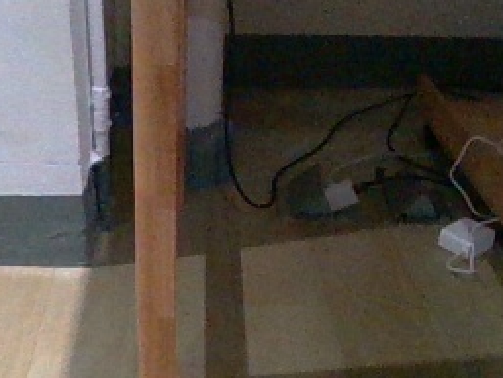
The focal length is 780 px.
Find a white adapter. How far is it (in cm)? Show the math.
Pixel: (466, 239)
Endpoints: (443, 229), (489, 247)
Size in pixels = √((489 - 443)² + (247 - 229)²) = 49 px
Physical size ≈ 6.7 cm
Distance = focal length × physical size / size in pixels = 780 × 6.7 / 49 = 106.7 cm
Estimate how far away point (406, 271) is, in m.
1.066
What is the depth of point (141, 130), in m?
0.663
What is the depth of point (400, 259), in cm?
109.4
